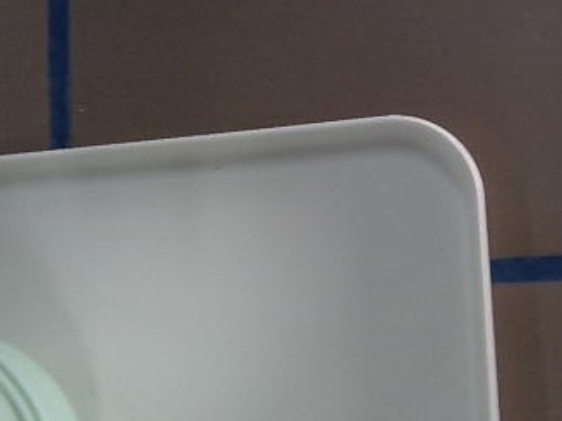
From the viewpoint of this photo, the point at 420,65 is 31.2 cm away.
From the viewpoint of this photo, the point at 449,136 is 29.9 cm away.
The photo places the point at 350,401 at a depth of 30.9 cm.
Taking depth into account, the point at 350,401 and the point at 285,175 are 9.3 cm apart.
